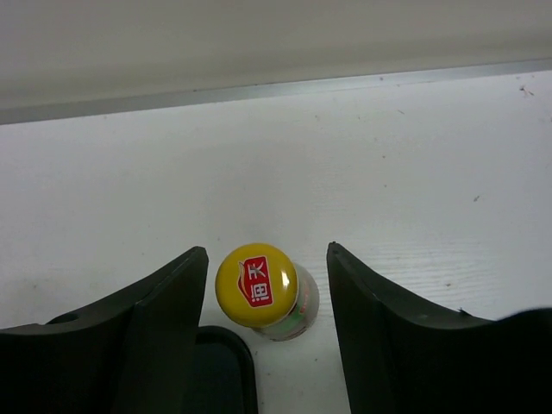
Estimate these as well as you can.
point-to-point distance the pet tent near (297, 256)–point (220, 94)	can't see any pet tent
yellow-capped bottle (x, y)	(256, 286)
